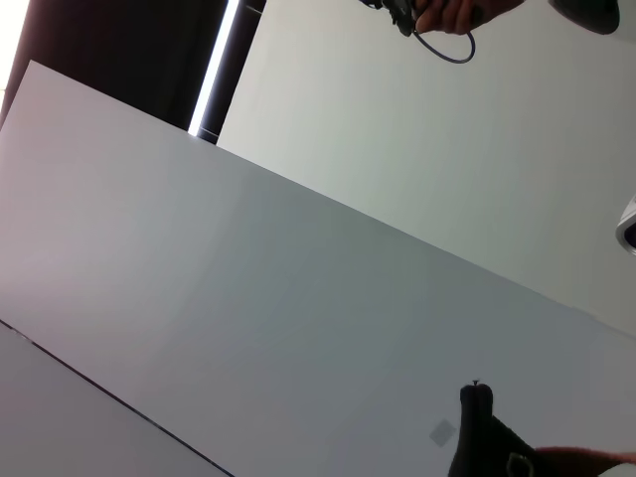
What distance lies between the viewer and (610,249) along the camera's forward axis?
1.622 metres

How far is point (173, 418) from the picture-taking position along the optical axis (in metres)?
0.818

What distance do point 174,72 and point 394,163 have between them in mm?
1174

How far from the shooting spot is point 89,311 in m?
0.871

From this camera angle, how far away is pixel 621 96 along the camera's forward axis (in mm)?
1641

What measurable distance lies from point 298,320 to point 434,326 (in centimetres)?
17.2

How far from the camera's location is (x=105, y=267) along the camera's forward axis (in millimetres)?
869

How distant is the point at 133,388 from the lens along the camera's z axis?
840mm

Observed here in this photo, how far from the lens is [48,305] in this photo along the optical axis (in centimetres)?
89.3

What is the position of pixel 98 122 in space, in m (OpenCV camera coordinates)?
(-0.311, -0.174, 0.892)

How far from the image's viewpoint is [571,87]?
167.9cm

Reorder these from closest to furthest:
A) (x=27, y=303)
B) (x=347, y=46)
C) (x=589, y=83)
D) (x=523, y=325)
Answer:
(x=523, y=325)
(x=27, y=303)
(x=589, y=83)
(x=347, y=46)

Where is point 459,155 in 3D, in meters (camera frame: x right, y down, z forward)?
(0.433, -0.251, 1.774)

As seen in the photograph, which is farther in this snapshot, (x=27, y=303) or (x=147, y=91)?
(x=147, y=91)

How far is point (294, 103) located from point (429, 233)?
0.606 metres

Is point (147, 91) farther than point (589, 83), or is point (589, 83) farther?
point (147, 91)

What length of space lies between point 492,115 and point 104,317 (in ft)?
4.222

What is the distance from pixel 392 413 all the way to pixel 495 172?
116.4 centimetres

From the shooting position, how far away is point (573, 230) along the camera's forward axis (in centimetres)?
166.1

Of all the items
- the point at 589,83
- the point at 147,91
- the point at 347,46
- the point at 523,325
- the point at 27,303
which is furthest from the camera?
the point at 147,91

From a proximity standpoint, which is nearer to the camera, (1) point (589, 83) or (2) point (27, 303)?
(2) point (27, 303)

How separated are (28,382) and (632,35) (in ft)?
5.449

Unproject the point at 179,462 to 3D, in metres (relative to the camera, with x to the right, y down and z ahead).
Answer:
(-0.169, 0.283, 0.780)
